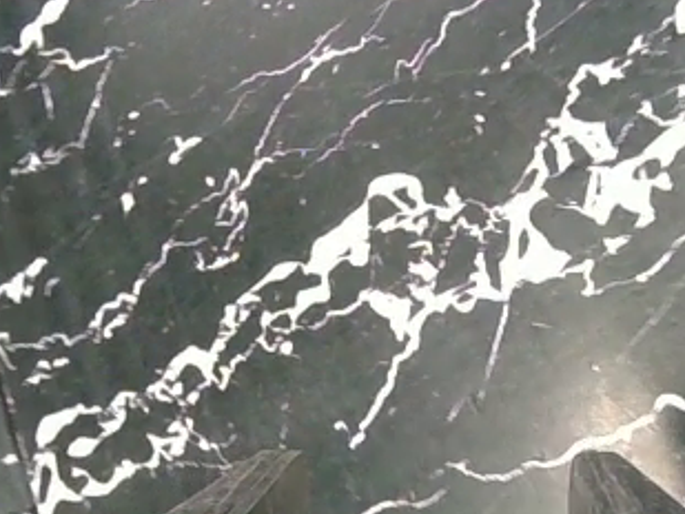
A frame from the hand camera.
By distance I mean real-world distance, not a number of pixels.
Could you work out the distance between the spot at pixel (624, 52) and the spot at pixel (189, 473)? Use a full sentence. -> Measured point to point, the spot at pixel (624, 52) and the spot at pixel (189, 473) are 21.1 cm apart.
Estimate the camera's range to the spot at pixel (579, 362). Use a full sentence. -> The camera sees the spot at pixel (579, 362) at a depth of 24.7 cm.
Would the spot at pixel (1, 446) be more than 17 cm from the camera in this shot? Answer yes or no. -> yes
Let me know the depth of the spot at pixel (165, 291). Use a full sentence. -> The spot at pixel (165, 291) appears at a camera distance of 34.7 cm.
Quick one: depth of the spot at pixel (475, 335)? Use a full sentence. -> Relative to the camera, the spot at pixel (475, 335) sits at a depth of 26.9 cm.
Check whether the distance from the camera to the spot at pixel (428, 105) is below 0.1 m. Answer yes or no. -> no
